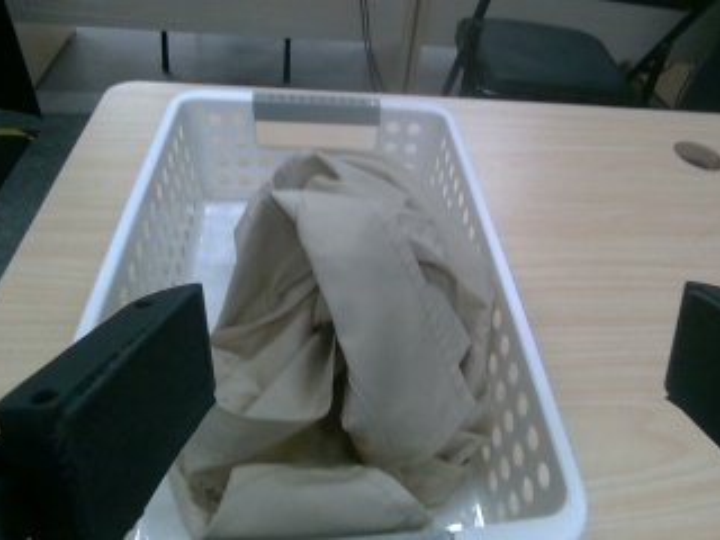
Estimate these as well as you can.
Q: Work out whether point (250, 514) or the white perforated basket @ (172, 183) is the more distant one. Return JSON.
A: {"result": "white perforated basket @ (172, 183)"}
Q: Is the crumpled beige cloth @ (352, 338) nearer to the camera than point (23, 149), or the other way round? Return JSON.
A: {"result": "crumpled beige cloth @ (352, 338)"}
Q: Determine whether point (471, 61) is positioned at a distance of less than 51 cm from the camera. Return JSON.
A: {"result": false}
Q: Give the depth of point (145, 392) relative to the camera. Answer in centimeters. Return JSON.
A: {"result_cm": 7.1}
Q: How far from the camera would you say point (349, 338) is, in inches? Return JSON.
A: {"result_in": 6.2}
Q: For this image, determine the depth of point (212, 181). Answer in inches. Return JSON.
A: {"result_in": 13.4}
